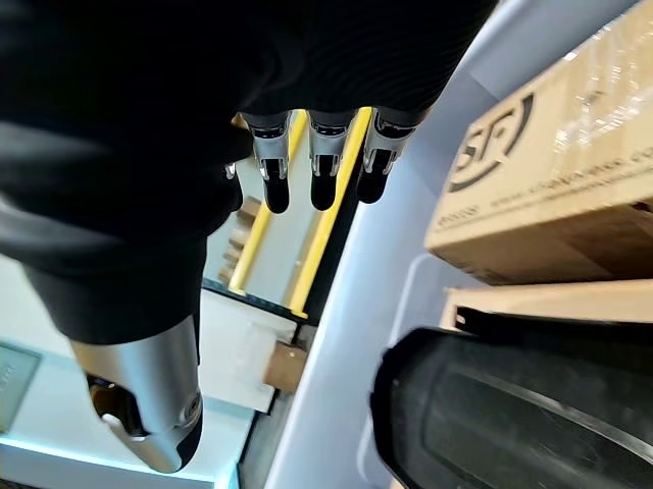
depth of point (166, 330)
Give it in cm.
6.9
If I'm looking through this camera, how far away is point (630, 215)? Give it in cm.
14.2
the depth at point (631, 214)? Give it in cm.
14.1
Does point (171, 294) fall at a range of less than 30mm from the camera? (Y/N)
N
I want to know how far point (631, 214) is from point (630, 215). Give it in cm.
0.1
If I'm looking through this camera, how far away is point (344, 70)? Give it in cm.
6.6
